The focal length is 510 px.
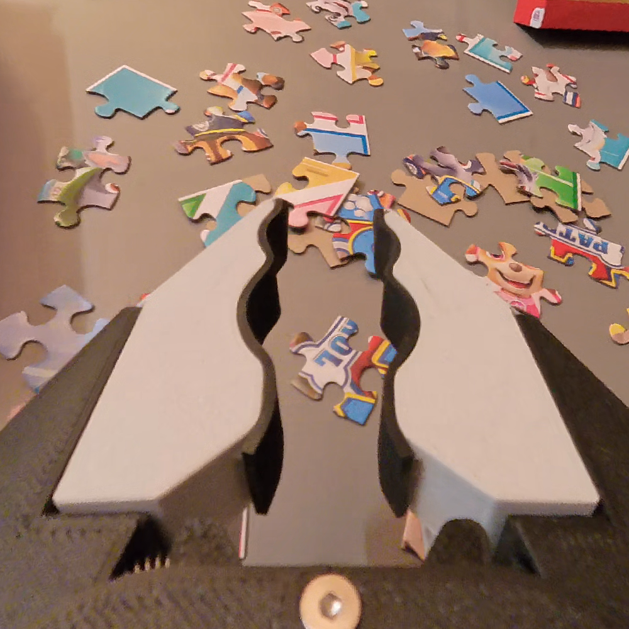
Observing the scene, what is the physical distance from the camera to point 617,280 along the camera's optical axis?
25.9 centimetres

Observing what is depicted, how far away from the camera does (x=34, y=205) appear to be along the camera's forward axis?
24.1 cm

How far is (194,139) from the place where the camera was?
275 mm

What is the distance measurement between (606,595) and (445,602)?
0.02 metres

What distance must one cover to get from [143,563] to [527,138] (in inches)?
12.93

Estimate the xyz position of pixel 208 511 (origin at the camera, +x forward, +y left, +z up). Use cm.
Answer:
(7.0, 1.3, -2.5)

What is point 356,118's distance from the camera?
30.1cm

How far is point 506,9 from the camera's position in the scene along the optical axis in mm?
398

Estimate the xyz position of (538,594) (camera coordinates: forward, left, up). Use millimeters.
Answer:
(53, -23, -28)

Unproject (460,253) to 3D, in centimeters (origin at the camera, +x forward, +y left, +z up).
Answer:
(25.7, -7.7, 3.3)

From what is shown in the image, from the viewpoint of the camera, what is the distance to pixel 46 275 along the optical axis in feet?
0.73

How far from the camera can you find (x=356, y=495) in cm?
19.3

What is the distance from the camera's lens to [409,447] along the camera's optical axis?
0.07m

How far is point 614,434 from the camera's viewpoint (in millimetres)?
72
